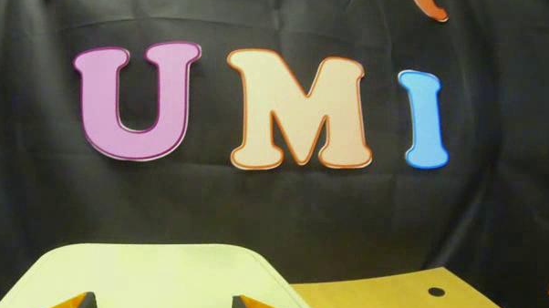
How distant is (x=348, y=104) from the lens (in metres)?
0.682

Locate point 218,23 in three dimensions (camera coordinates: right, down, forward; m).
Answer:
(-0.106, -0.347, 0.613)

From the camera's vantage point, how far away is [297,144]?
0.657 metres

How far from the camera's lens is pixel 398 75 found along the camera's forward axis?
0.723 metres

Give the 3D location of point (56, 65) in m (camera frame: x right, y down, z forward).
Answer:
(-0.489, -0.259, 0.519)

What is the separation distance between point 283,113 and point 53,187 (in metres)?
0.577

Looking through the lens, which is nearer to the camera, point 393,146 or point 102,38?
point 102,38

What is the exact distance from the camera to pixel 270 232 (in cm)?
66.2

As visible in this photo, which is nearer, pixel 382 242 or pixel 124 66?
pixel 124 66

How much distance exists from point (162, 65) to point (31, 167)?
1.414 feet

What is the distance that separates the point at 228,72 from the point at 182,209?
0.360 meters

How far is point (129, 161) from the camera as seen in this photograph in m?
0.573

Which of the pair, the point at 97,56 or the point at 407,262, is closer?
the point at 97,56

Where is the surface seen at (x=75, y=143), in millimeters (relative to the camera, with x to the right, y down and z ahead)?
(-441, -34, 542)

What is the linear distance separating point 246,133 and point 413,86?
19.46 inches

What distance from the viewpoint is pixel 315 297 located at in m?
0.607

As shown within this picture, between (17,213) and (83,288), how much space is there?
0.649 m

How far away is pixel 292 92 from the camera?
648 mm

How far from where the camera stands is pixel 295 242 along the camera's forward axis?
681mm

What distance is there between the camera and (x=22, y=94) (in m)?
0.498

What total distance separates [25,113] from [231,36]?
54.4cm
